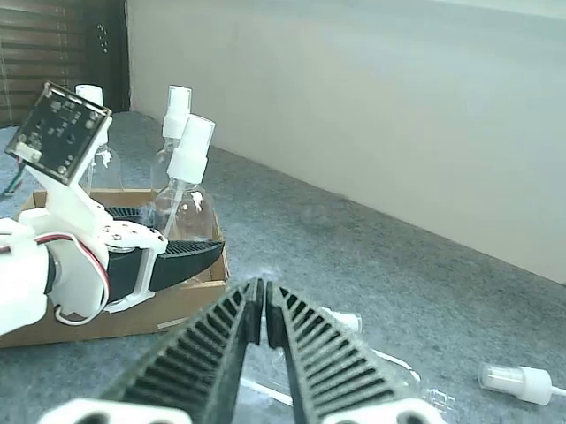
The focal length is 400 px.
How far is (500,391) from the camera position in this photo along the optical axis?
0.893ft

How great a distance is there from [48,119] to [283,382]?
7.85 inches

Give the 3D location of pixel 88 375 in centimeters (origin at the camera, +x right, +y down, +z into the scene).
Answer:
(-12.4, 10.0, 24.3)

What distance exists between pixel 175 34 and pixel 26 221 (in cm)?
48.9

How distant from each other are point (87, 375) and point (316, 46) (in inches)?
16.17

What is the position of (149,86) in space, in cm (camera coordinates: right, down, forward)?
(-24.3, -21.5, 67.8)

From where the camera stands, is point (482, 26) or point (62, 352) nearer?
point (62, 352)

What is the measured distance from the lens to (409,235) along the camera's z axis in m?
0.457

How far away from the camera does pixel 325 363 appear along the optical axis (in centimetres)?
8.9

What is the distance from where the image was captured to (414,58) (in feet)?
1.377

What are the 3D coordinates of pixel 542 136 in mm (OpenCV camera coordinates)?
(235, -72, 377)

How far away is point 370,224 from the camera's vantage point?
0.467m

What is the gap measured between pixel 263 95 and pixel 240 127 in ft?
0.221

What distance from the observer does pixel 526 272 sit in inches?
16.38

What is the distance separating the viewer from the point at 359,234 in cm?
44.2

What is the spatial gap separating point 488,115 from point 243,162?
326 millimetres

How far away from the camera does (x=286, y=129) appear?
54.4 centimetres

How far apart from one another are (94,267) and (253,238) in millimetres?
216

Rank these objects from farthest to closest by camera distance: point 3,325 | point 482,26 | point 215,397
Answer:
point 482,26 → point 3,325 → point 215,397

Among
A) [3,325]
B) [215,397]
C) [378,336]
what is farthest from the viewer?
[378,336]

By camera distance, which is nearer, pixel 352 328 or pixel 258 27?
pixel 352 328

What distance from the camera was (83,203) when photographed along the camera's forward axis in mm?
195

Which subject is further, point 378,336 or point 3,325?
point 378,336
